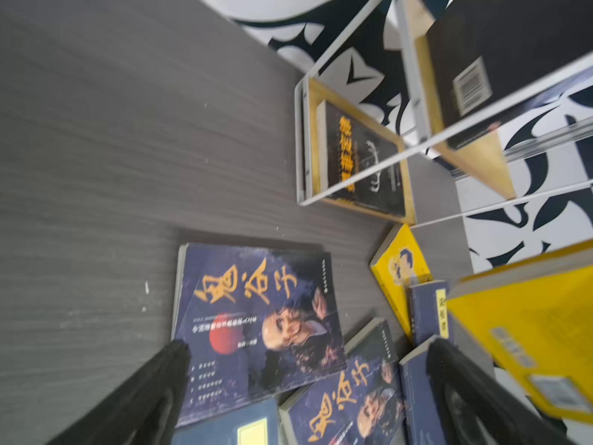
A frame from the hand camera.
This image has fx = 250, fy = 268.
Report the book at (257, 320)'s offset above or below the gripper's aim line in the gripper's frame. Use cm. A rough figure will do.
You'd move 14 centimetres down.
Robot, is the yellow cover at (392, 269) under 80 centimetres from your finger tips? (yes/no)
yes
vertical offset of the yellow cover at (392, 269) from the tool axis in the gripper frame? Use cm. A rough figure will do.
You'd move 21 centimetres down.
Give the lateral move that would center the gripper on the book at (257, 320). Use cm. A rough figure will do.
Approximately 5 centimetres to the left.
